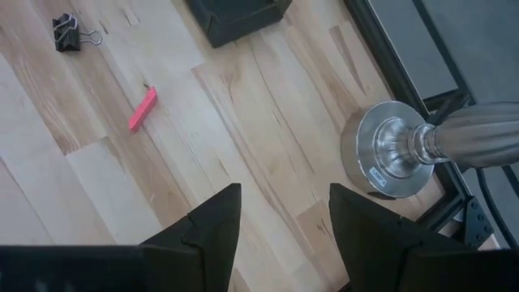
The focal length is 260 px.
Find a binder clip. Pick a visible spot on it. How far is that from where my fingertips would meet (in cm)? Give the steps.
Where the fingertips would meet: at (285, 192), depth: about 10.9 cm
Binder clip: at (67, 33), depth: about 26.1 cm
Forward = object depth - fingertip depth = 26.1 - 10.9 = 15.2 cm
Right of the fingertips: about -20.4 cm
Down from the fingertips: about -13.3 cm
Straight-line distance = sqrt(forward^2 + right^2 + down^2) = sqrt(15.2^2 + (-20.4)^2 + (-13.3)^2) = 28.7 cm
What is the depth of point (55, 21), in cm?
26.3
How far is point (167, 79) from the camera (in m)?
0.29
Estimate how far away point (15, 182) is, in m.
0.24
